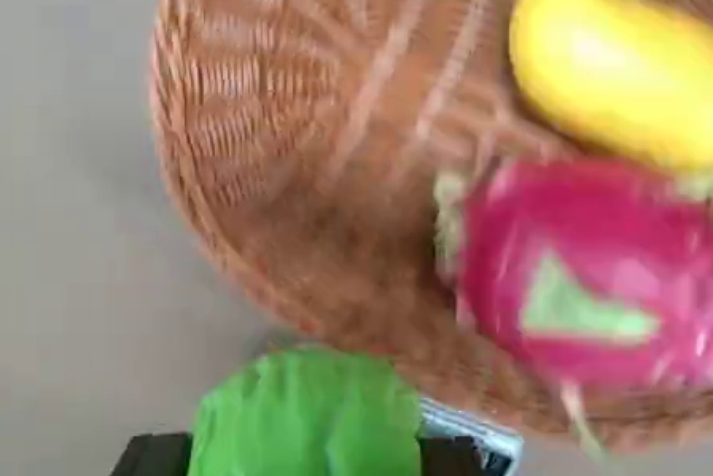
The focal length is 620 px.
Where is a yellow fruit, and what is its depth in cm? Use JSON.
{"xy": [632, 75], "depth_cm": 25.6}
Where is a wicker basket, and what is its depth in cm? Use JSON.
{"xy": [331, 67], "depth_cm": 31.5}
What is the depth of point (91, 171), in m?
0.337
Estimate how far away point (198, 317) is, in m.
0.356
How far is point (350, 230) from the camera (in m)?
0.330
